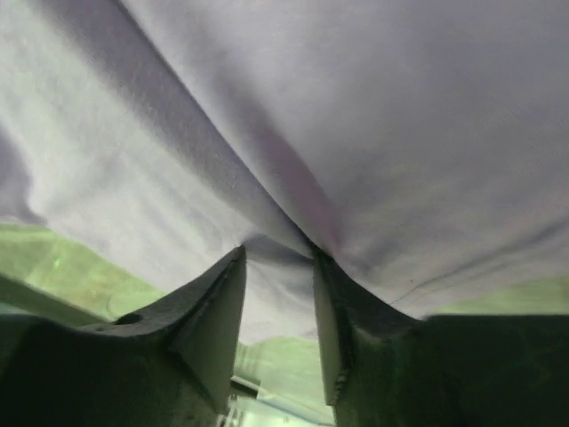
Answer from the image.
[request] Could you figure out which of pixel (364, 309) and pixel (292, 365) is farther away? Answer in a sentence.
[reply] I think pixel (292, 365).
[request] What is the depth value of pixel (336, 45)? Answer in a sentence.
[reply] The camera is 8.1 cm from pixel (336, 45).
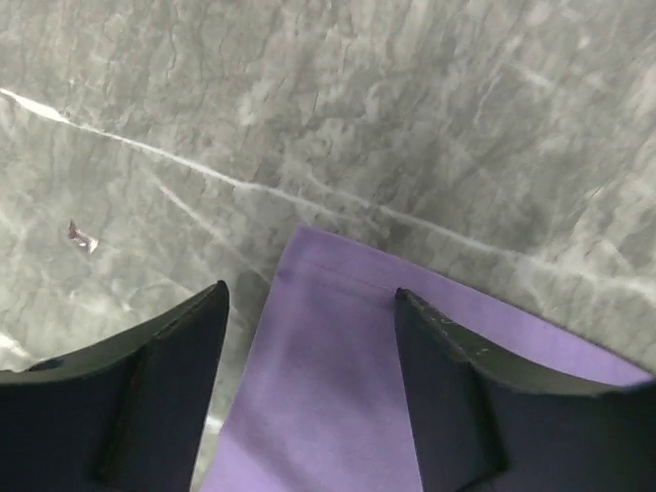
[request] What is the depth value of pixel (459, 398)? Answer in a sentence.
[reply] The camera is 7.7 cm from pixel (459, 398).
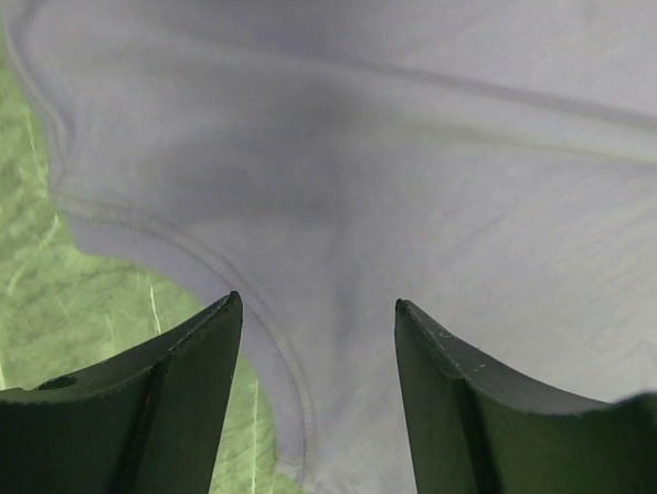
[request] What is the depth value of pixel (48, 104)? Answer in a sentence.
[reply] The camera is 17.6 cm from pixel (48, 104).
